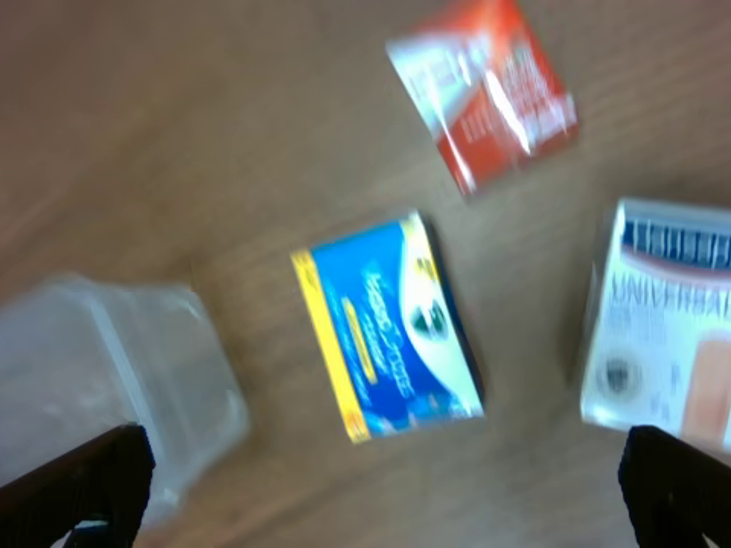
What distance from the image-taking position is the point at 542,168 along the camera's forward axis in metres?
0.28

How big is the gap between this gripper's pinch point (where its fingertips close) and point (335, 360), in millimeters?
200

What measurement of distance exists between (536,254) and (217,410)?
8.46 inches

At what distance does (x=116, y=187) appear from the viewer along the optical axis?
1.185ft

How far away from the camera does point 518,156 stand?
0.831 feet

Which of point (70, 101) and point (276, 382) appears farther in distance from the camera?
point (70, 101)

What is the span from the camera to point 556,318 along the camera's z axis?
0.28 meters

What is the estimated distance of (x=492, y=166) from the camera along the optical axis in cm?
25.7

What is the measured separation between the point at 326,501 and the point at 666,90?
0.32 m

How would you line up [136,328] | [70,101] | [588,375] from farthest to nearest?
[70,101]
[136,328]
[588,375]

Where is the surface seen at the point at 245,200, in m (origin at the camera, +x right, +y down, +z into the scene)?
(-0.080, -0.049, 0.333)

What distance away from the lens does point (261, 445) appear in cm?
34.0

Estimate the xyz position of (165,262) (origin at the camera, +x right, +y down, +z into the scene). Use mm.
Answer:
(-142, -8, 353)

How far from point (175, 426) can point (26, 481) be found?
0.683ft

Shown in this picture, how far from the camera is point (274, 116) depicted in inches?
12.72

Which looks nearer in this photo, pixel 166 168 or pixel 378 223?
pixel 378 223

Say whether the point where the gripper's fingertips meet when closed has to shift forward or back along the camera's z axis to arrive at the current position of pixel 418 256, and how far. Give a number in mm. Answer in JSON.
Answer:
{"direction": "forward", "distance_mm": 177}

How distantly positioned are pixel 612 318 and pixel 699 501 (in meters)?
0.18

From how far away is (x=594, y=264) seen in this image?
269 millimetres

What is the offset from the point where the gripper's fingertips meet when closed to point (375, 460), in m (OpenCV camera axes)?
(0.004, 0.085, 0.222)

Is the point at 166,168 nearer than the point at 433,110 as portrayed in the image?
No

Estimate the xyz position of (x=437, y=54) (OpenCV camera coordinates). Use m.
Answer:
(0.039, -0.117, 0.261)

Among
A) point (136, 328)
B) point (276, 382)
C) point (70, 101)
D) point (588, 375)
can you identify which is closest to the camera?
point (588, 375)

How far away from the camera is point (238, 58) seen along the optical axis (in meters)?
0.33

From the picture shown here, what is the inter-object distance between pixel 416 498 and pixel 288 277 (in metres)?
0.16

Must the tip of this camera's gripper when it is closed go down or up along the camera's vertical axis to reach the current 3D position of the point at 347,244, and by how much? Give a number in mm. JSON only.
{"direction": "up", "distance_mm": 51}

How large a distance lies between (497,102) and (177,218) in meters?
0.23
